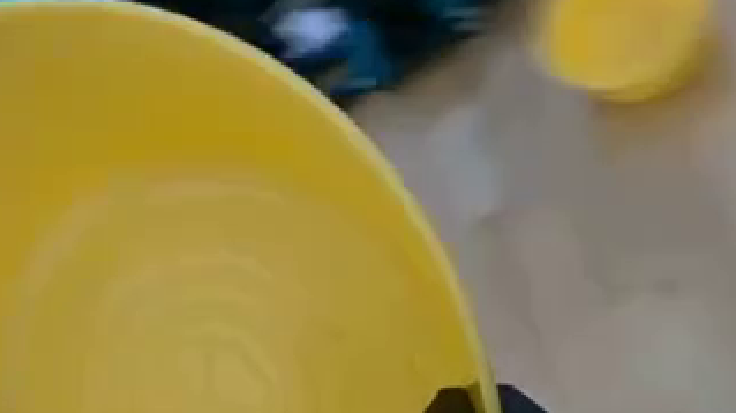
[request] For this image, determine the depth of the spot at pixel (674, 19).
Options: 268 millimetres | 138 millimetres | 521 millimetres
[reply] 521 millimetres
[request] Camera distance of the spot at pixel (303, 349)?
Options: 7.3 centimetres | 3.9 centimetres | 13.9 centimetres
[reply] 13.9 centimetres
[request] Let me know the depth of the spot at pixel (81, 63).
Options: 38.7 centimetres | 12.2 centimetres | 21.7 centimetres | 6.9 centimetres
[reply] 12.2 centimetres
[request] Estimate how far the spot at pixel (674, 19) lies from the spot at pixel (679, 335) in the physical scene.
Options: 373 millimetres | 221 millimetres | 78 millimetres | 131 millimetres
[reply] 221 millimetres
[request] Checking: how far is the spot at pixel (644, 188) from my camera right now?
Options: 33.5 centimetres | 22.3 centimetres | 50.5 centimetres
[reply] 50.5 centimetres
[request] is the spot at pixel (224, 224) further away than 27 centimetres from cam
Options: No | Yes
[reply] No
